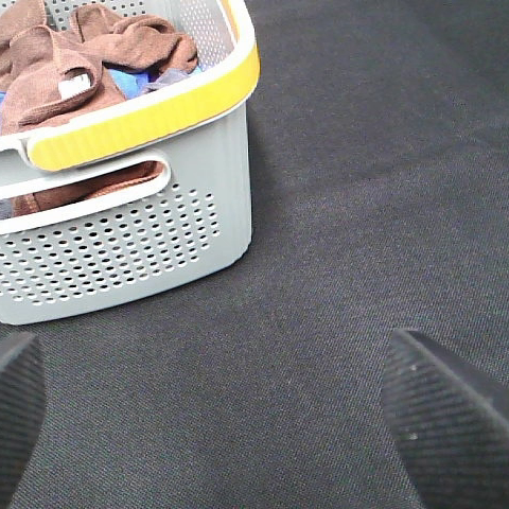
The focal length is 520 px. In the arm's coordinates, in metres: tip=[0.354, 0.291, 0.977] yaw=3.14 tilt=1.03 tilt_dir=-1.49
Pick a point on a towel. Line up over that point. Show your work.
Towel: at (45, 89)
Going straight down, the gripper lands: below the picture
Gap right in the picture ≈ -0.168 m
Gap up in the picture ≈ 0.339 m
Picture right, in the arm's axes = (cos(yaw), sin(yaw)) = (cos(3.14), sin(3.14)) = (-1.000, 0.002)
Picture up, in the arm's axes = (-sin(yaw), cos(yaw)) = (-0.002, -1.000)
Move = gap right * picture right + gap up * picture up = -0.168 * (-1.000, 0.002) + 0.339 * (-0.002, -1.000) = (0.167, -0.339) m
Target = tip + move = (0.354, 0.291) + (0.167, -0.339) = (0.521, -0.048) m
Length of the move = sqrt(0.167^2 + (-0.339)^2) = 0.378 m
Already lined up (within 0.02 m)? 0.378 >= 0.02, so no
